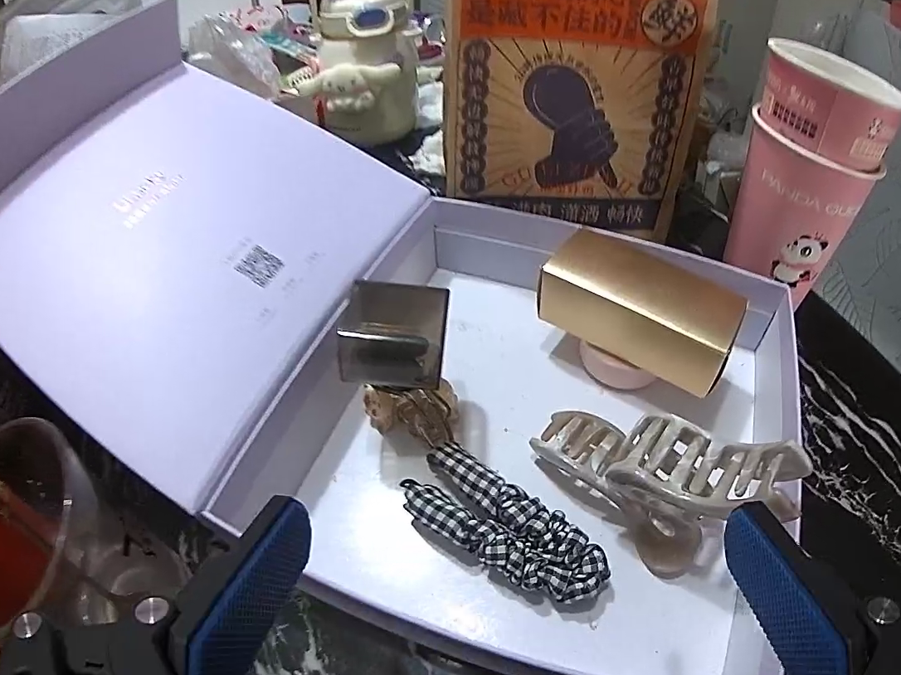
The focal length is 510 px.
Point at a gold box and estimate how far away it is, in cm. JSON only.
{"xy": [639, 313], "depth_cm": 23.4}
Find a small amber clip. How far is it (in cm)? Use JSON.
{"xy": [411, 412], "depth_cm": 24.4}
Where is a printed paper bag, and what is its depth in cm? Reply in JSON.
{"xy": [581, 76], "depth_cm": 25.7}
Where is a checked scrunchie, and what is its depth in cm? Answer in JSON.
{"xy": [515, 541], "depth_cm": 19.6}
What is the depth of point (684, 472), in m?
0.183
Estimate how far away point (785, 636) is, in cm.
7.6
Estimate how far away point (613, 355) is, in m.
0.265
